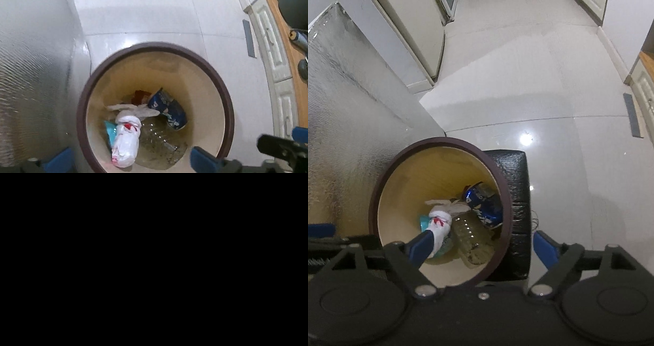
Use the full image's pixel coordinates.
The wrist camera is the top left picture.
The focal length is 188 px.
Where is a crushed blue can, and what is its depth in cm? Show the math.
Position in the image: (169, 110)
Opposite edges: (152, 95), (186, 123)
Apparent size = sqrt((186 - 152)**2 + (123 - 95)**2) = 44 px
Real size ~ 10.1 cm
Depth = focal length * real size / apparent size = 188 * 10.1 / 44 = 43.2 cm
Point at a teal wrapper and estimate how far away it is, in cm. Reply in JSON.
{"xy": [110, 132], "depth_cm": 38.4}
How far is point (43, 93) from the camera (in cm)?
26.0
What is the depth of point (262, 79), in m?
0.864
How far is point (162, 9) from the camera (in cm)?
86.3
